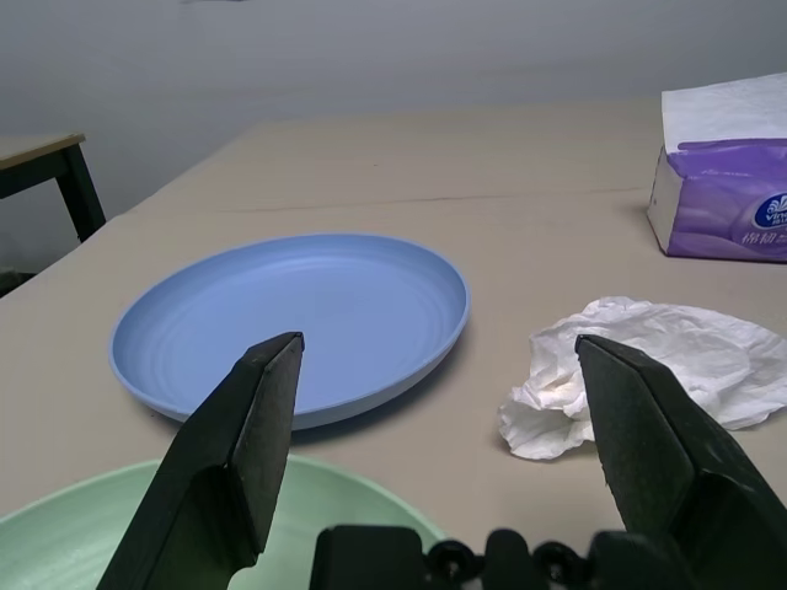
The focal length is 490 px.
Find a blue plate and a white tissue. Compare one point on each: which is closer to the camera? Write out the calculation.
Blue plate: pixel (378, 304), depth ≈ 29.0 cm
White tissue: pixel (742, 110), depth ≈ 33.2 cm
Compare the depths: 29.0 < 33.2
Closer: blue plate
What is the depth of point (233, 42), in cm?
125.9
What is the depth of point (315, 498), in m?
0.177
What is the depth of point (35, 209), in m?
1.612
